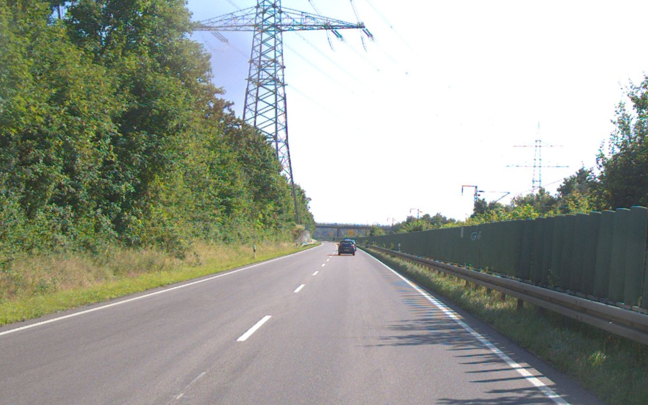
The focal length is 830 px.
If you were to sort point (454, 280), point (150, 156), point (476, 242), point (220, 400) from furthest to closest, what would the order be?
point (150, 156)
point (454, 280)
point (476, 242)
point (220, 400)

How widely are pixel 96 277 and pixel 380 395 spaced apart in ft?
66.3

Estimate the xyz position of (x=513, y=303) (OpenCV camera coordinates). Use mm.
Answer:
(4094, 2083, 17737)

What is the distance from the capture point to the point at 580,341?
1136 cm

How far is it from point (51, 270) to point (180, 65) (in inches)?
634

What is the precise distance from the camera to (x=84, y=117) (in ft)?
86.8

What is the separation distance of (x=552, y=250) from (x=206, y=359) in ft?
23.0

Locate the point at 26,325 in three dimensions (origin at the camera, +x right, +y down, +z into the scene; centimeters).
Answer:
(-513, 203, 1465)

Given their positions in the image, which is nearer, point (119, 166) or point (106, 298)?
point (106, 298)

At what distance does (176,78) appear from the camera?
41.3m

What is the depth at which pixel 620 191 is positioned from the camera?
17.1m

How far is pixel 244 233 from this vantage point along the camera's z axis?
73.4 metres

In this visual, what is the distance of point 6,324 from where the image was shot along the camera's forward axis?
1474 centimetres

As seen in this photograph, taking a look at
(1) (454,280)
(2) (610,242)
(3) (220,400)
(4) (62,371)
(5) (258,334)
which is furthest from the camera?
(1) (454,280)

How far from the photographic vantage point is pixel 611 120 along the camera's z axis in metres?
18.7

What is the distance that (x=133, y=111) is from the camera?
3379cm

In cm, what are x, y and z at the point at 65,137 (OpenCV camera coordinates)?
(-779, -185, 2577)

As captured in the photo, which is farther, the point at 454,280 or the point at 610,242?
the point at 454,280

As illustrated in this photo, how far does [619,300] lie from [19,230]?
19.0 m

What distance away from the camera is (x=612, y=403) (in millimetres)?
7820

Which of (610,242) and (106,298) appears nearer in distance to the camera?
(610,242)

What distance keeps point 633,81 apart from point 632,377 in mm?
10360

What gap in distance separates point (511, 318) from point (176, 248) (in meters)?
29.6
